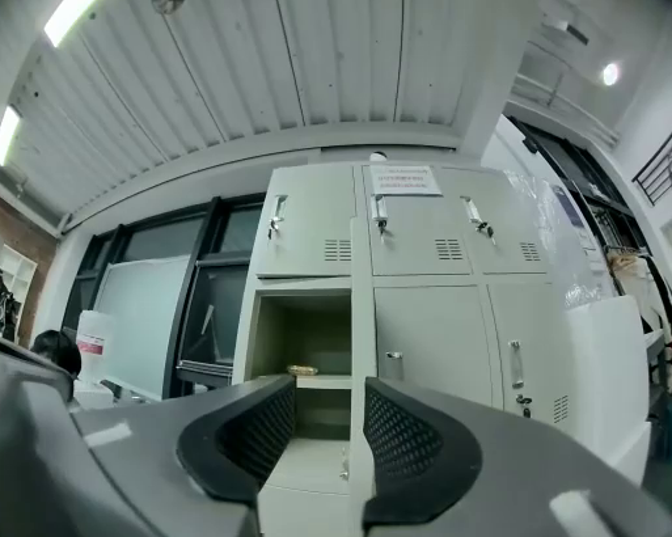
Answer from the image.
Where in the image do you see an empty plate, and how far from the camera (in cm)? not in frame
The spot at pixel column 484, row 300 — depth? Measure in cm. roughly 41.1 centimetres
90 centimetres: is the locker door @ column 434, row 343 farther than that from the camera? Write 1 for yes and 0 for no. 0
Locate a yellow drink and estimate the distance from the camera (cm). no yellow drink in view
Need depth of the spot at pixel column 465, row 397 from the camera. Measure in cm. roughly 32.1 centimetres
